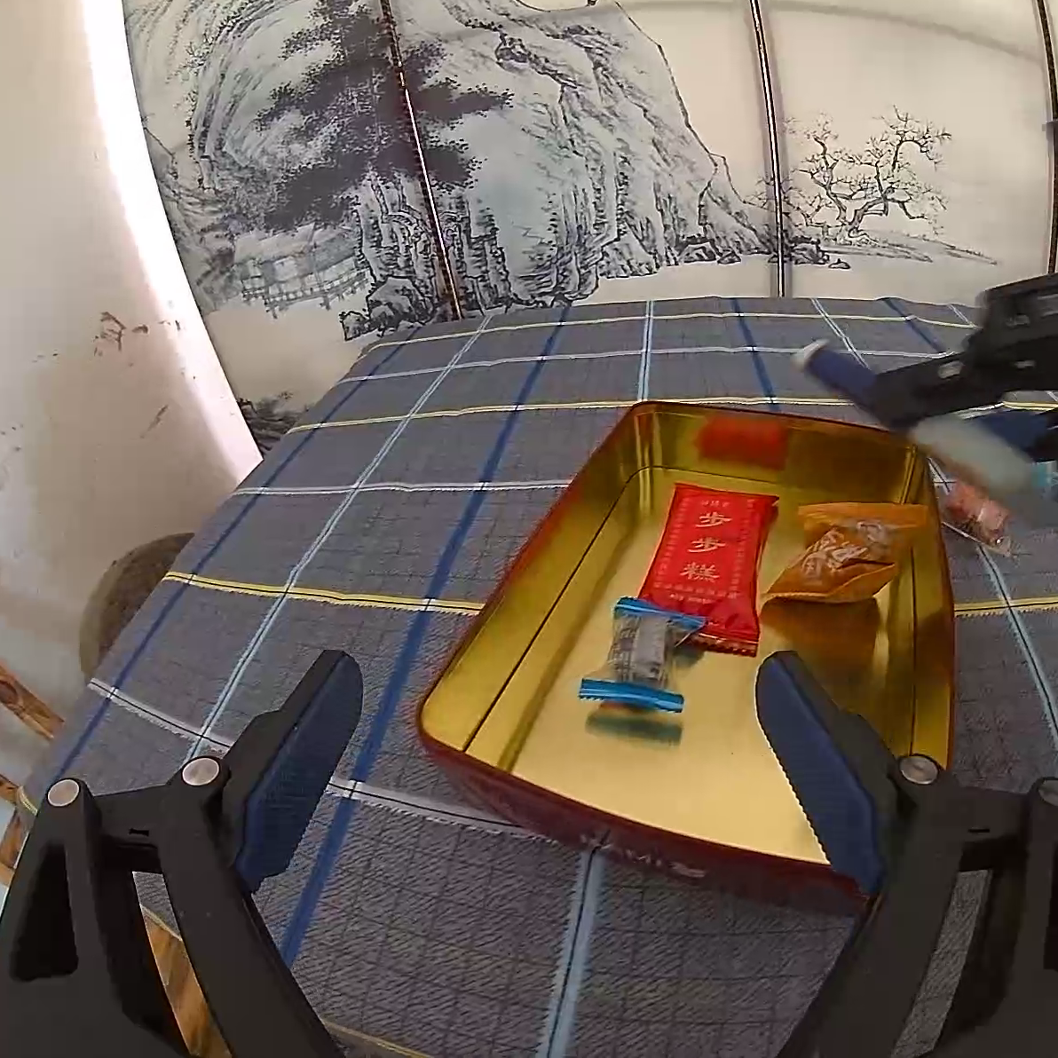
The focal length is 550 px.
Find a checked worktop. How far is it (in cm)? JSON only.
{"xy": [402, 473], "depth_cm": 39.8}
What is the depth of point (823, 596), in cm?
22.4
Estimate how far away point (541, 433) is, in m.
0.411
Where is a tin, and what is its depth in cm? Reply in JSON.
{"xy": [941, 615], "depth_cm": 16.9}
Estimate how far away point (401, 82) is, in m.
0.561
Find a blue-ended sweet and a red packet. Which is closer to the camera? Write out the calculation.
Blue-ended sweet: at (643, 651), depth: about 20.9 cm
Red packet: at (710, 566), depth: about 25.4 cm
Compare the depths: 20.9 < 25.4
Closer: blue-ended sweet
